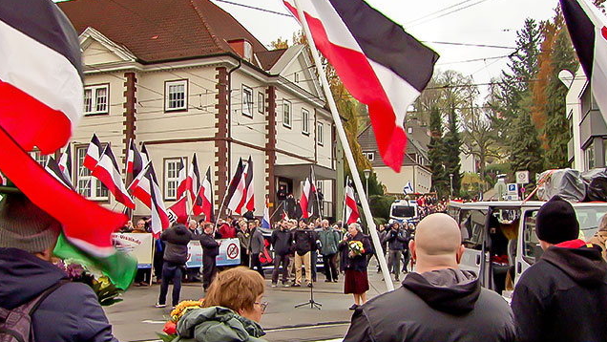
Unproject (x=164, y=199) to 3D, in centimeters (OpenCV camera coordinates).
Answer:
(-677, 138, 3071)

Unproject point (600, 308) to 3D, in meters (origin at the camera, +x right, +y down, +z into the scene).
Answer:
(1.74, 0.80, 3.57)

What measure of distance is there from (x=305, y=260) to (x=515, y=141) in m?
36.8

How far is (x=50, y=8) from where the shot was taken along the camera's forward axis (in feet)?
12.2

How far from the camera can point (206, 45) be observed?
104 ft

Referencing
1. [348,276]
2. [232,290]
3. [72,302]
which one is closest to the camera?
[72,302]

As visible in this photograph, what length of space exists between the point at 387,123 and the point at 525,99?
168 feet

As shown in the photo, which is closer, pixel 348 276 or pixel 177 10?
pixel 348 276

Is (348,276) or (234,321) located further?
(348,276)

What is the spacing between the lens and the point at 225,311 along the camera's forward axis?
272cm

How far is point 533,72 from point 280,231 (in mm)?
45422

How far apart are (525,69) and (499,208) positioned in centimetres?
5462

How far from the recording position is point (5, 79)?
11.5 ft

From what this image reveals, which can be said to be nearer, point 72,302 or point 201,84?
point 72,302

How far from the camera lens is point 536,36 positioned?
5862 cm

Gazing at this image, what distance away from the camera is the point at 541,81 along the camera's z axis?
48.3 metres

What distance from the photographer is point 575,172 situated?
10382mm

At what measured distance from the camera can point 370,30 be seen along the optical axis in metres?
4.69

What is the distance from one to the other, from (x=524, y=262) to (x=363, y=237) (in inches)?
197

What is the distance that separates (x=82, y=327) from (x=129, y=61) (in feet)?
99.1

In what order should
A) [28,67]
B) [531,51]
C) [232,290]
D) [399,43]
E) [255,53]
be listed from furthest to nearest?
[531,51], [255,53], [399,43], [28,67], [232,290]

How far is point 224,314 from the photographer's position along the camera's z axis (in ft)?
8.85

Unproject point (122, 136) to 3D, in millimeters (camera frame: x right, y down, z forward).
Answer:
(-8928, -1718, 31223)
